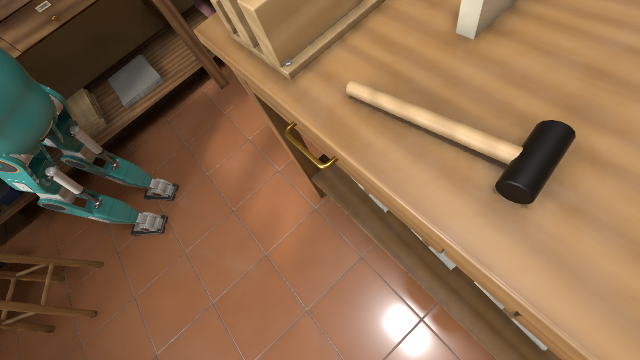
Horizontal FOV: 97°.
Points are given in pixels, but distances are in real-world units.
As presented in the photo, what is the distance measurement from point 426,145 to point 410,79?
0.367 feet

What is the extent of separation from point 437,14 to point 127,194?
1.823 meters

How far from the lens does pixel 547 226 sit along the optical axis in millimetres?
273

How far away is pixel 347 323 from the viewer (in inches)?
41.58

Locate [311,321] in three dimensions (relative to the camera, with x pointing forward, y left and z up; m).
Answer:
(1.091, 0.033, -0.547)

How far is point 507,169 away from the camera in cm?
28.2

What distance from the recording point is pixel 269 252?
1.264 m

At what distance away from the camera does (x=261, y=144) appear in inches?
61.46

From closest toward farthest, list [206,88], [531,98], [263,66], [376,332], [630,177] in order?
1. [630,177]
2. [531,98]
3. [263,66]
4. [376,332]
5. [206,88]

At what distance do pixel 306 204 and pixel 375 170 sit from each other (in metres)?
0.993

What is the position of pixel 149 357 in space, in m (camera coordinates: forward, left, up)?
(1.193, 0.720, -0.749)

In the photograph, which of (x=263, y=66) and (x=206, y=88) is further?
(x=206, y=88)

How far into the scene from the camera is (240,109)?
1.732 m

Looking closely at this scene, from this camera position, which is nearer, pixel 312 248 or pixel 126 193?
pixel 312 248

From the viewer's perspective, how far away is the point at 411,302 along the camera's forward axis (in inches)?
40.65

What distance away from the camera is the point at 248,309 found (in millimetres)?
1175

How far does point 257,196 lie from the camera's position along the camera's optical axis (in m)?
1.414

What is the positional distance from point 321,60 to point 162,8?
137.6 cm

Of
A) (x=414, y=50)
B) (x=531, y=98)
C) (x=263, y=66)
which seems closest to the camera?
(x=531, y=98)

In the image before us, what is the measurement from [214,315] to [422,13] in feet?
4.209

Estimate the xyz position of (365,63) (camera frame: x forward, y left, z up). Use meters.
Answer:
(0.433, -0.070, 0.179)

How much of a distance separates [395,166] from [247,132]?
140.8 centimetres
